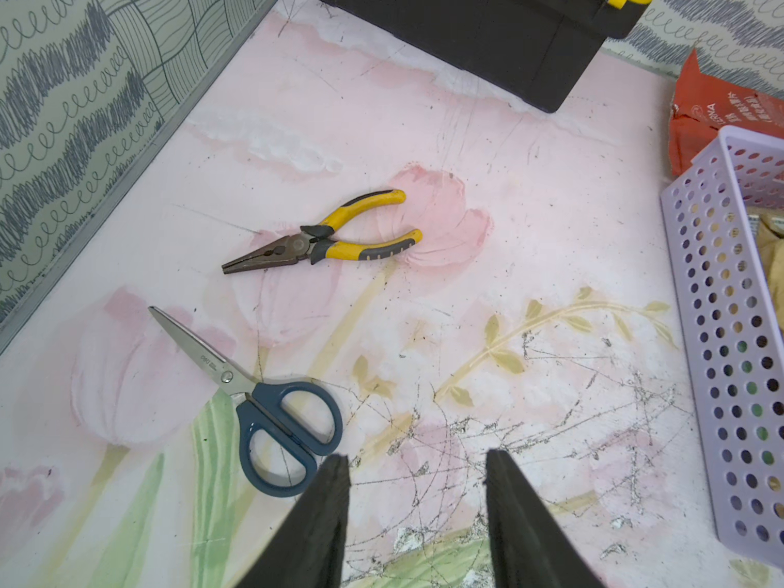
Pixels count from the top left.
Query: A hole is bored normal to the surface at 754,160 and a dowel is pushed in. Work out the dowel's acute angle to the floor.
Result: 3°
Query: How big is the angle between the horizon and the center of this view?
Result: 69°
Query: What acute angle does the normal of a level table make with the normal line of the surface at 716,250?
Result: 83°
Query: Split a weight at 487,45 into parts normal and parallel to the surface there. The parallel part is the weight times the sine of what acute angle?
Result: 82°
